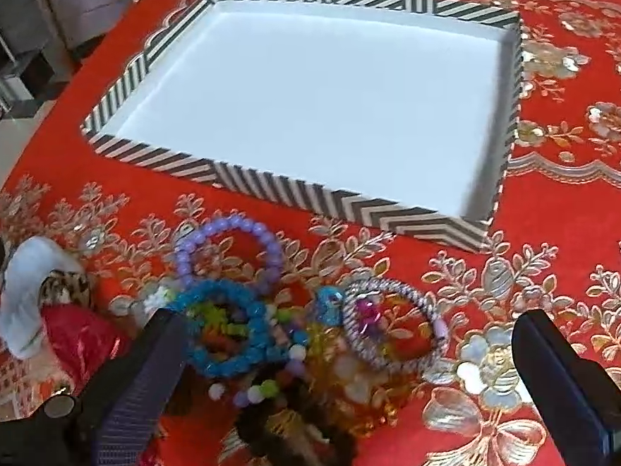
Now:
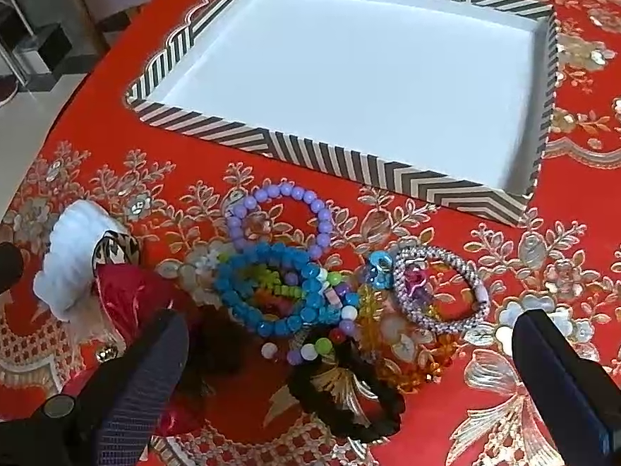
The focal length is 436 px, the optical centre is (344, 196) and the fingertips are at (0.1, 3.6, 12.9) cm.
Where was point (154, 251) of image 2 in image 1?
[107, 288]
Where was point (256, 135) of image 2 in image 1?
[202, 165]
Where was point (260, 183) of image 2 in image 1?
[211, 216]
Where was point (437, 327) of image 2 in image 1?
[390, 366]
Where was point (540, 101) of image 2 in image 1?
[506, 115]
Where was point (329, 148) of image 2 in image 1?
[274, 178]
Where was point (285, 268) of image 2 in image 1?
[232, 306]
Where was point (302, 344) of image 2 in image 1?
[249, 385]
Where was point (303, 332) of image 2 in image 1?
[251, 372]
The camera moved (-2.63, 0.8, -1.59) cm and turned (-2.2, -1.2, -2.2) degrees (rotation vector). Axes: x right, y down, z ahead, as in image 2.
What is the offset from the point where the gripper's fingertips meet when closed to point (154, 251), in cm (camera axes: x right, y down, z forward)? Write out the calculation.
Match in image 1: (107, 288)
Lens distortion: too large to triangulate
Estimated depth ≈ 29.0 cm
Right of the camera ≈ -13.6 cm
Down from the camera ≈ 4.0 cm
Offset = (right, down, depth) − fingertips = (-13.6, 4.0, 29.0) − (0.1, 3.6, 12.9) = (-13.7, 0.4, 16.1) cm
Would closing now pinch that exact spot? no
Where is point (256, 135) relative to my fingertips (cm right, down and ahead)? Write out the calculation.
Match in image 1: (202, 165)
Lens distortion: too large to triangulate
Estimated depth ≈ 29.9 cm
Right of the camera = (x − centre x) × depth ÷ focal length = (256 − 344) × 29.9 ÷ 436 = -6.0 cm
Down from the camera = (y − centre y) × depth ÷ focal length = (135 − 196) × 29.9 ÷ 436 = -4.2 cm
Offset = (right, down, depth) − fingertips = (-6.0, -4.2, 29.9) − (0.1, 3.6, 12.9) = (-6.1, -7.8, 17.0) cm
Would closing now pinch that exact spot? no
